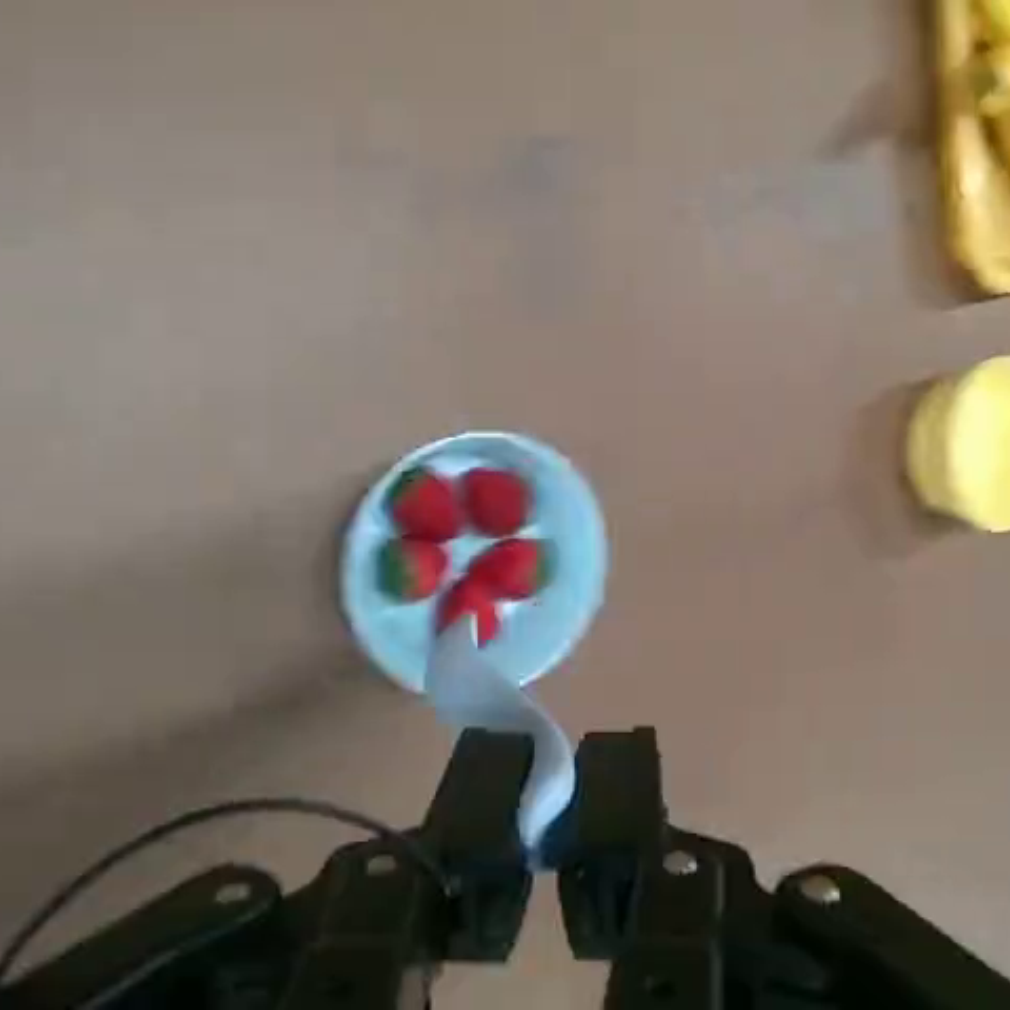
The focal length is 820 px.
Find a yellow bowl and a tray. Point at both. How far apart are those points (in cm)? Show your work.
Yellow bowl: pixel (983, 440), depth ≈ 56.1 cm
Tray: pixel (979, 200), depth ≈ 53.7 cm
Difference across the image ≈ 15.8 cm
Depth difference = 56.1 − 53.7 = 2.4 cm
Distance = √(difference across the image² + depth difference²) = √(15.8² + 2.4²) = 16.0 cm
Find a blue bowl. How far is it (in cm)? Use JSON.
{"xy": [478, 556], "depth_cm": 38.6}
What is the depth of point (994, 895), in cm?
67.6
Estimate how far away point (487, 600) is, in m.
0.371
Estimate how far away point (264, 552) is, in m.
0.356
